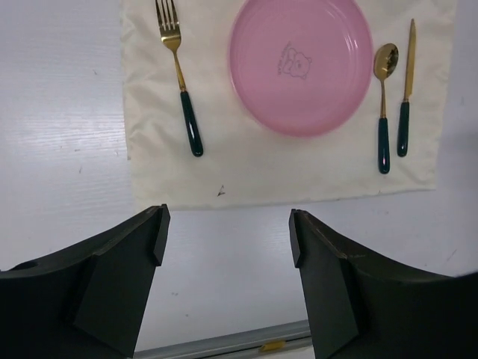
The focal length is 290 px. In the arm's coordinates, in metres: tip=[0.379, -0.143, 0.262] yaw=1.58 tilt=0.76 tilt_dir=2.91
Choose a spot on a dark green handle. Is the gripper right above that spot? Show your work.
Dark green handle: at (191, 125)
Spot straight below the gripper: (194, 166)
Error right in the image ≈ -0.003 m
Error up in the image ≈ 0.053 m
Image right, in the arm's axes = (cos(yaw), sin(yaw)) = (cos(1.58), sin(1.58)) = (-0.009, 1.000)
Image up, in the arm's axes = (-sin(yaw), cos(yaw)) = (-1.000, -0.009)
Move = error right × image right + error up × image up = -0.003 × (-0.009, 1.000) + 0.053 × (-1.000, -0.009) = (-0.053, -0.003) m
New position = tip + move = (0.379, -0.143) + (-0.053, -0.003) = (0.326, -0.146) m
Length of the move = √((-0.053)² + (-0.003)²) = 0.053 m
Lined up (within 0.02 m)? 0.053 ≥ 0.02, so no
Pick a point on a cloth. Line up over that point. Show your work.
Cloth: at (251, 164)
Spot straight below the gripper: (194, 166)
Error right in the image ≈ 0.077 m
Error up in the image ≈ 0.001 m
Image right, in the arm's axes = (cos(yaw), sin(yaw)) = (cos(1.58), sin(1.58)) = (-0.009, 1.000)
Image up, in the arm's axes = (-sin(yaw), cos(yaw)) = (-1.000, -0.009)
Move = error right × image right + error up × image up = 0.077 × (-0.009, 1.000) + 0.001 × (-1.000, -0.009) = (-0.002, 0.077) m
New position = tip + move = (0.379, -0.143) + (-0.002, 0.077) = (0.377, -0.066) m
Length of the move = √((-0.002)² + 0.077²) = 0.077 m
Lined up already (within 0.02 m)? 0.077 ≥ 0.02, so no
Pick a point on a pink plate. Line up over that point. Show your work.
Pink plate: at (301, 56)
Spot straight below the gripper: (194, 166)
Error right in the image ≈ 0.143 m
Error up in the image ≈ 0.146 m
Image right, in the arm's axes = (cos(yaw), sin(yaw)) = (cos(1.58), sin(1.58)) = (-0.009, 1.000)
Image up, in the arm's axes = (-sin(yaw), cos(yaw)) = (-1.000, -0.009)
Move = error right × image right + error up × image up = 0.143 × (-0.009, 1.000) + 0.146 × (-1.000, -0.009) = (-0.147, 0.142) m
New position = tip + move = (0.379, -0.143) + (-0.147, 0.142) = (0.232, -0.001) m
Length of the move = √((-0.147)² + 0.142²) = 0.204 m
Lined up already (within 0.02 m)? 0.204 ≥ 0.02, so no
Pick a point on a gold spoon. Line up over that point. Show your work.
Gold spoon: at (387, 54)
Spot straight below the gripper: (194, 166)
Error right in the image ≈ 0.269 m
Error up in the image ≈ 0.156 m
Image right, in the arm's axes = (cos(yaw), sin(yaw)) = (cos(1.58), sin(1.58)) = (-0.009, 1.000)
Image up, in the arm's axes = (-sin(yaw), cos(yaw)) = (-1.000, -0.009)
Move = error right × image right + error up × image up = 0.269 × (-0.009, 1.000) + 0.156 × (-1.000, -0.009) = (-0.158, 0.268) m
New position = tip + move = (0.379, -0.143) + (-0.158, 0.268) = (0.221, 0.125) m
Length of the move = √((-0.158)² + 0.268²) = 0.311 m
Lined up already (within 0.02 m)? 0.311 ≥ 0.02, so no
